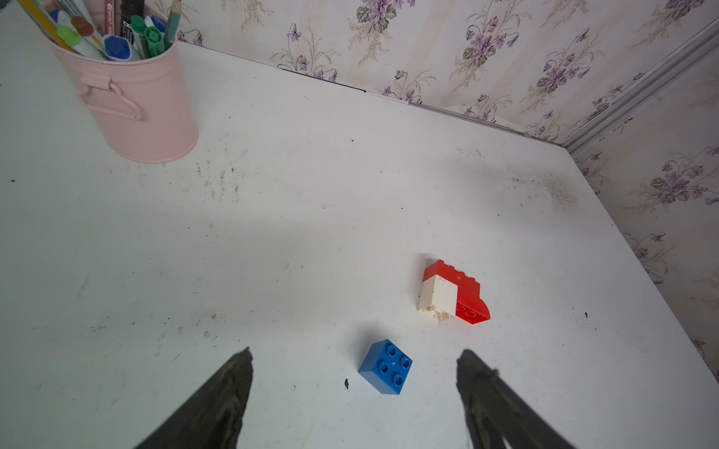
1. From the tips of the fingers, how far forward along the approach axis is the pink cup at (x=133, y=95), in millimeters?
189
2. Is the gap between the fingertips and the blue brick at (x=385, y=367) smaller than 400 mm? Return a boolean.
True
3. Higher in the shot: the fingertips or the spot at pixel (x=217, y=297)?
The spot at pixel (x=217, y=297)
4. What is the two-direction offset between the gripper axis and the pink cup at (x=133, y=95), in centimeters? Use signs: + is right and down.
[-20.1, -8.1]
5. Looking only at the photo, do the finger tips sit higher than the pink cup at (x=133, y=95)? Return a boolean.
False
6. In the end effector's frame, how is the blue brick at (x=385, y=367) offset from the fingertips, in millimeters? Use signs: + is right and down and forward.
[28, 130, 89]
